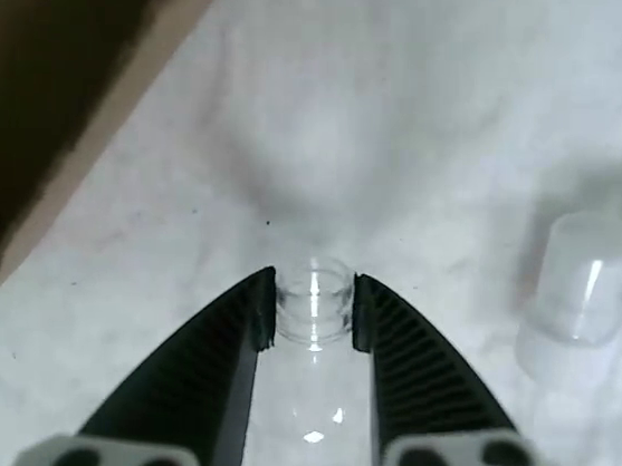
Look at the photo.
- Can you tell how far point (517, 194) is from the camera?
a) 4.8 inches
b) 3.3 inches
c) 7.0 inches
- a
- How far is it from point (587, 204) over to point (2, 65)?
a) 2.8 inches
b) 5.7 inches
- b
- Give an estimate of the distance between point (422, 308) and point (171, 37).
a) 3.7 inches
b) 7.8 inches
- a
- Do you think point (422, 308) or point (171, 37) is closer to the camera?
a) point (422, 308)
b) point (171, 37)
- b
- what is distance of point (271, 134) to the camera
a) 1.3 inches
b) 2.5 inches
c) 4.9 inches
- c
- From this vantage point, how far off is point (2, 65)?
a) 2.9 inches
b) 1.7 inches
c) 4.8 inches
- c
